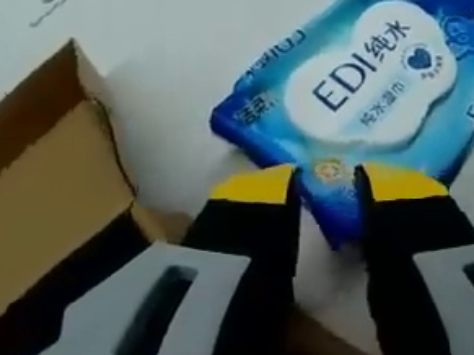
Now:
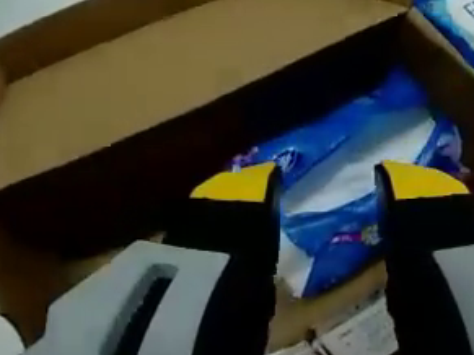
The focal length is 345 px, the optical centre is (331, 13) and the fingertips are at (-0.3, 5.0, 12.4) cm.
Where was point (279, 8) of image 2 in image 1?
[64, 165]
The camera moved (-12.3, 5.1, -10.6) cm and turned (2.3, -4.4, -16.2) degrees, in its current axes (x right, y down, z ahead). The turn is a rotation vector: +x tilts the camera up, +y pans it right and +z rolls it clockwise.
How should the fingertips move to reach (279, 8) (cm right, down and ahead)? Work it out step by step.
Match in image 1: (64, 165)
Lens distortion: too large to triangulate
Depth by eye ≈ 23.8 cm
Right of the camera = (x - centre x) × depth / focal length = (279 - 331) × 23.8 / 345 = -3.6 cm
Down from the camera = (y - centre y) × depth / focal length = (8 - 13) × 23.8 / 345 = -0.3 cm
Offset = (right, down, depth) - fingertips = (-3.6, -0.3, 23.8) - (-0.3, 5.0, 12.4) = (-3.3, -5.3, 11.4) cm
Would closing now pinch that exact spot? no
